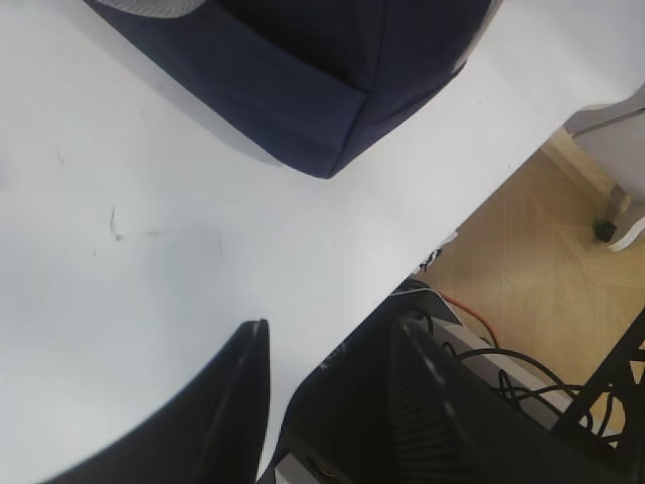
**Tell which is farther away: pixel column 177, row 330 or pixel column 279, row 117.**
pixel column 177, row 330

**If I drew a straight line from pixel column 514, row 343 to pixel column 72, row 337, how long would it be?**
1.131 m

**How far back from the lens is pixel column 72, row 337?**
0.295 m

**How far into the scene is pixel column 41, row 77, counting from the camera?**
0.305 m

**How much more remote from the camera is pixel column 514, row 343 than pixel column 228, row 233?**
0.893 m

